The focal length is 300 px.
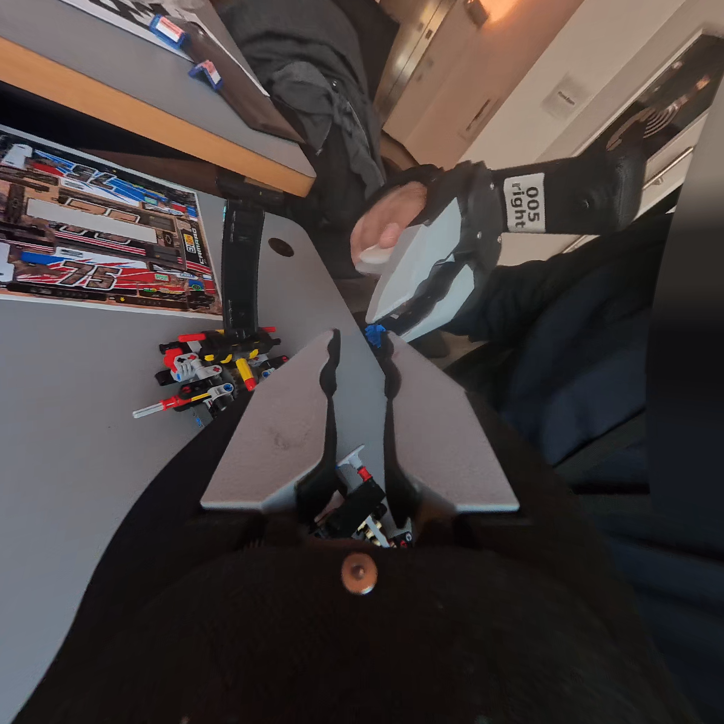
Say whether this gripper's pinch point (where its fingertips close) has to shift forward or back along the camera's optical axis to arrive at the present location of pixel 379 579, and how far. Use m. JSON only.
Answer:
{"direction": "back", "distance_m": 0.103}

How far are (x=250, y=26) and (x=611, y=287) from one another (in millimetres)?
978

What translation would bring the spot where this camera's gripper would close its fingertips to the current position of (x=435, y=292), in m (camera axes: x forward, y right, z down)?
(0.039, 0.046, -0.029)

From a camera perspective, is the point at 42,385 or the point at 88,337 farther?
the point at 88,337

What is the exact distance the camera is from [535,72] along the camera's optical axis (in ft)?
7.469

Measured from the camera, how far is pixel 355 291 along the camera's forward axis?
561 mm

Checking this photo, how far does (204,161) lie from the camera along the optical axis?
392 millimetres

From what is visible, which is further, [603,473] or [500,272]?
[500,272]

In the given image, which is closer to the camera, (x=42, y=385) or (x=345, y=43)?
(x=42, y=385)

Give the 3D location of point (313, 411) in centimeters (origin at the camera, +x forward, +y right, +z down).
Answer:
(8.7, -1.4, 1.4)

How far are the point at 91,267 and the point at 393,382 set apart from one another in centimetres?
26.9

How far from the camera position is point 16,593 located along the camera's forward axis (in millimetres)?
129

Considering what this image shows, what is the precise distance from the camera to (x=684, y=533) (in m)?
0.233

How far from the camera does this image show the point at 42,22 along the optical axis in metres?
0.267

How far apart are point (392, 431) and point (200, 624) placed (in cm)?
5.2

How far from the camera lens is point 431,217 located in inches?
6.56

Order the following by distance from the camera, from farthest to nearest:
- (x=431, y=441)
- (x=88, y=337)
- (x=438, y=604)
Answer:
(x=88, y=337) > (x=431, y=441) > (x=438, y=604)

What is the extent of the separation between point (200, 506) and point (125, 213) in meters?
0.337

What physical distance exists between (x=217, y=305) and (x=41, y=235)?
0.413 feet

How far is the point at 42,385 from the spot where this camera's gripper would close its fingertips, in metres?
0.188

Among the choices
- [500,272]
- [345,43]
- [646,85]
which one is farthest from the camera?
[646,85]

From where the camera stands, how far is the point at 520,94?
7.725 ft

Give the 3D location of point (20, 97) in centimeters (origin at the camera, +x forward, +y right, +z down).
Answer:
(26.4, -29.7, -23.0)

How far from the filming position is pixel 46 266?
0.216m

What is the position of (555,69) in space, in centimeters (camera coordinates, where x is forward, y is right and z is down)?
(218.6, 139.1, -210.1)

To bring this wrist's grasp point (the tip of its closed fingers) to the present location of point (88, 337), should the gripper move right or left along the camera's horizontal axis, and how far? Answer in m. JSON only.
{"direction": "left", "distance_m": 0.183}
